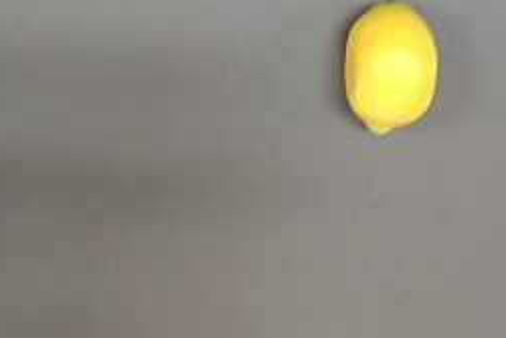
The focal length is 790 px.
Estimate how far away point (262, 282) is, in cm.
59.8
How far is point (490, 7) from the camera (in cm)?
56.6
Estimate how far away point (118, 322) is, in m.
0.601
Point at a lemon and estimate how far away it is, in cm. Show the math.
Position in the image: (391, 65)
Opposite edges: (390, 1), (390, 130)
Apparent size = 130 - 1 = 129 px
Actual size ≈ 8.7 cm
Distance from the camera = focal length · actual size / apparent size = 790 · 8.7 / 129 = 53.3 cm
